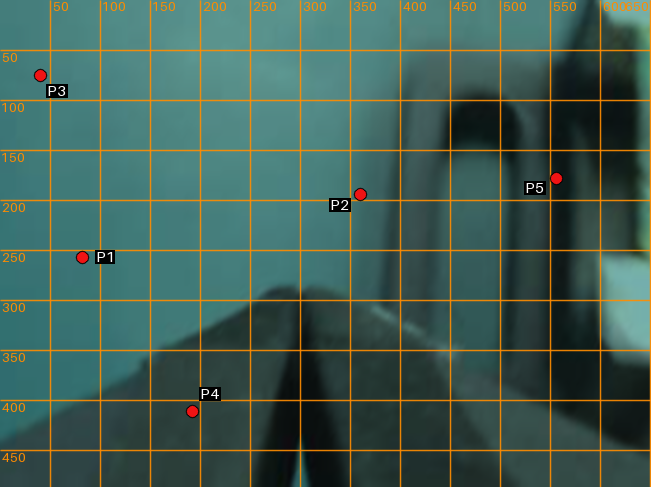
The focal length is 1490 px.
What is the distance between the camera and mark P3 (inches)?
about 13.2 inches
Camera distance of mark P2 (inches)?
about 12.8 inches
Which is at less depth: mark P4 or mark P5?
mark P4
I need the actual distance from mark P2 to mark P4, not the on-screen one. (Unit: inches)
about 8.7 inches
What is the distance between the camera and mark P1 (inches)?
about 12.2 inches
